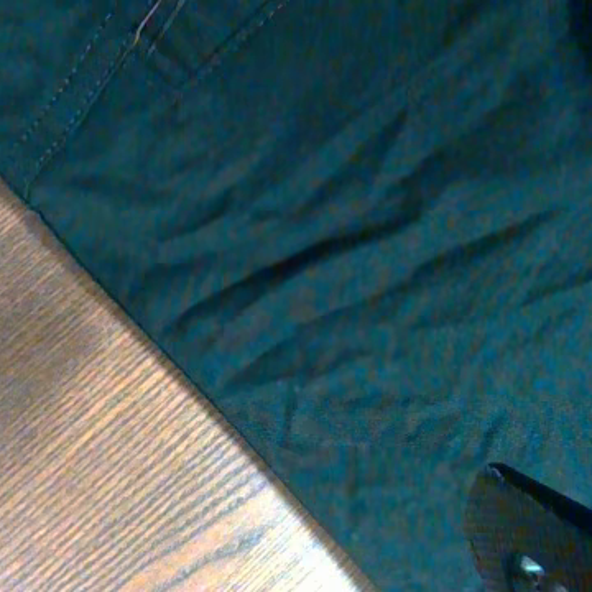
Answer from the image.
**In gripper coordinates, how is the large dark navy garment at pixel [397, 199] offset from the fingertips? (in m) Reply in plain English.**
Estimate: 0.068 meters to the right, 0.019 meters up and 0.131 meters forward.

